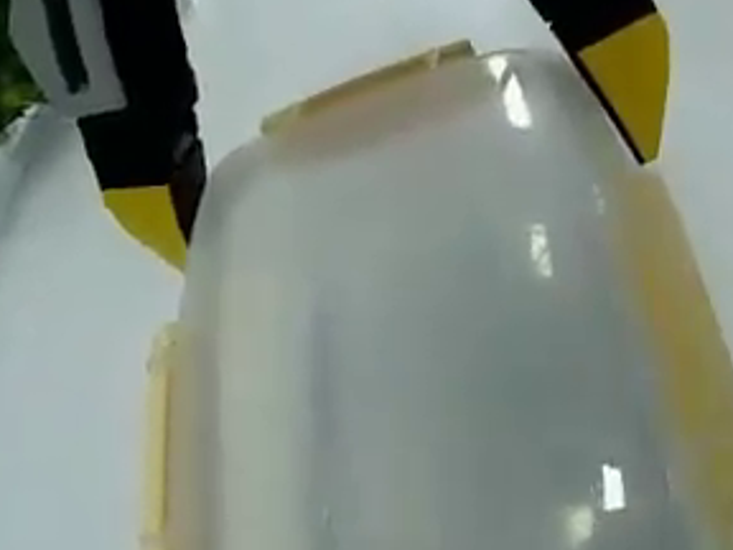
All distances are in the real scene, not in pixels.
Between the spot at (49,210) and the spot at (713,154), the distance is 476 mm.
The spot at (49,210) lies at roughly 416 mm from the camera.
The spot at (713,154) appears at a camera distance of 160 mm.
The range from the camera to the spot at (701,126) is 169 mm.
